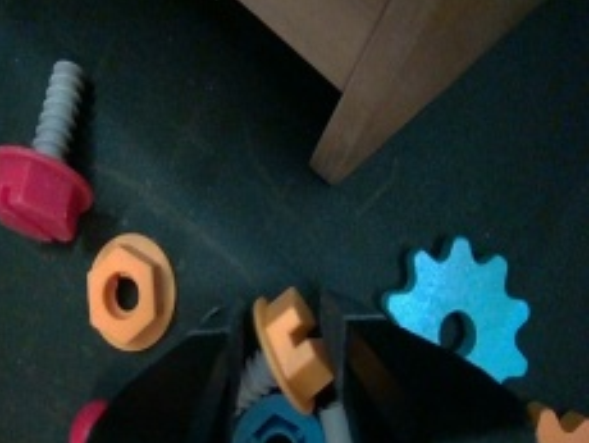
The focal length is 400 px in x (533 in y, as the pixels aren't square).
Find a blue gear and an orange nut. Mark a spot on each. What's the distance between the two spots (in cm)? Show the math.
Blue gear: at (457, 282), depth ≈ 13.1 cm
Orange nut: at (108, 267), depth ≈ 11.9 cm
Offset in the image plane ≈ 11.0 cm
Depth offset = 13.1 - 11.9 = 1.2 cm
Distance = √(offset in the image plane² + depth offset²) = √(11.0² + 1.2²) = 11.1 cm
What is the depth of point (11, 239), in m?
0.128
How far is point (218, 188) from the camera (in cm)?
12.9
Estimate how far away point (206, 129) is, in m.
0.129
